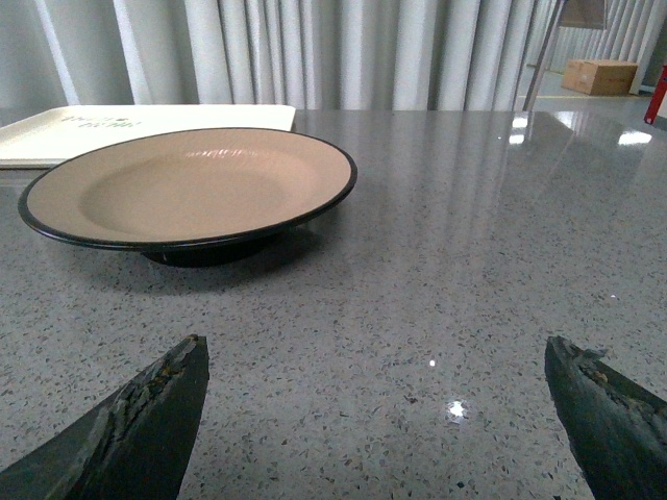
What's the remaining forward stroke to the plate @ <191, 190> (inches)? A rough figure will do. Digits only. 10
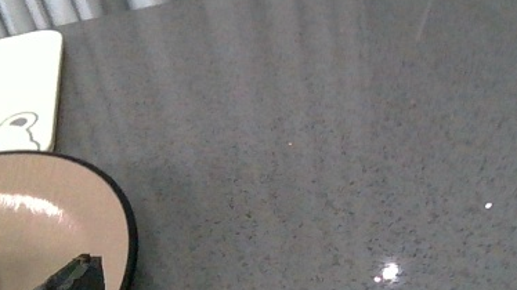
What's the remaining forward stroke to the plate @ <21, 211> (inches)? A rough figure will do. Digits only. 8
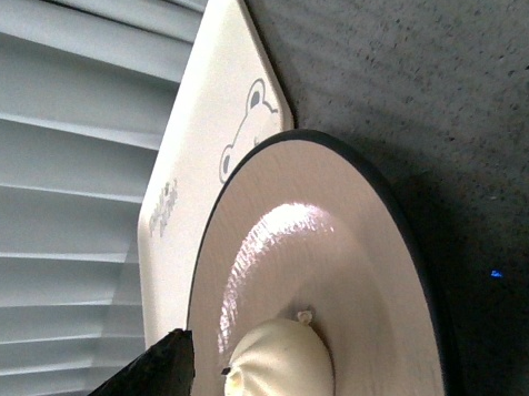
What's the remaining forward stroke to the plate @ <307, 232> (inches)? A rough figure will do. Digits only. 4
